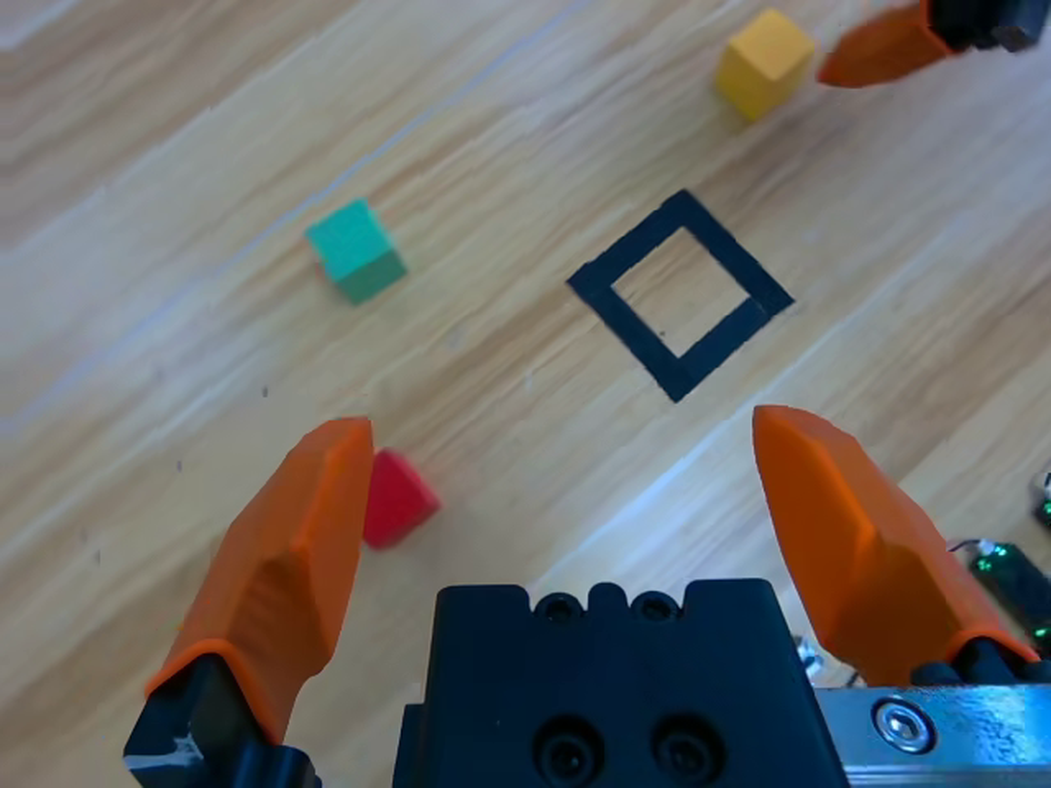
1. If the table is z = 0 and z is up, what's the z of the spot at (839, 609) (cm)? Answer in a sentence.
Its height is 27.7 cm.
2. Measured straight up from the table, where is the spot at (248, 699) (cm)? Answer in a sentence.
It's 29.9 cm up.
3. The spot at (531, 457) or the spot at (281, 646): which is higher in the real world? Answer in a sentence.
The spot at (281, 646) is higher.
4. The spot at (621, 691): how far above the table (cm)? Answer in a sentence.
Its height is 31.2 cm.
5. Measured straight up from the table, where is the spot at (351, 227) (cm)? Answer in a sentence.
It's 4.1 cm up.
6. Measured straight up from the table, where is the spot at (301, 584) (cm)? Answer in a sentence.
It's 28.9 cm up.
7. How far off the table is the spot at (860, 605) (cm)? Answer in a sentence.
It's 28.1 cm up.
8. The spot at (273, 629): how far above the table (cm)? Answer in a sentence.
Its height is 29.1 cm.
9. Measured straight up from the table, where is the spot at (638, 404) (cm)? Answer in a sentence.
Its height is 0.0 cm.
